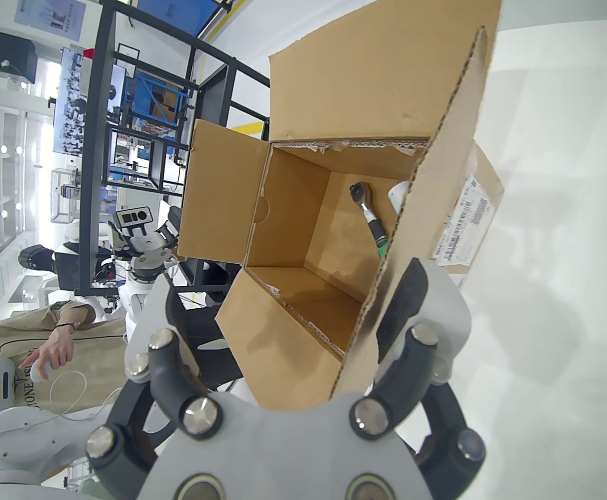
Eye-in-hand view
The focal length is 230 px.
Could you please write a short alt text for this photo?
A robot gripper faces an open cardboard box with a ratchet-like tool inside, in a bright workspace.
How far away from the viewer does the spot at pixel (423, 275) sit? In inches, please. Return JSON.
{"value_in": 3.4}
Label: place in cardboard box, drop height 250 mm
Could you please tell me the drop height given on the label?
The drop height given on the label is 250 mm.
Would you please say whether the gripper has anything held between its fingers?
No, the gripper's fingers are apart with nothing held between them.
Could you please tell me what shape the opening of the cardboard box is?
The opening of the cardboard box is rectangular.
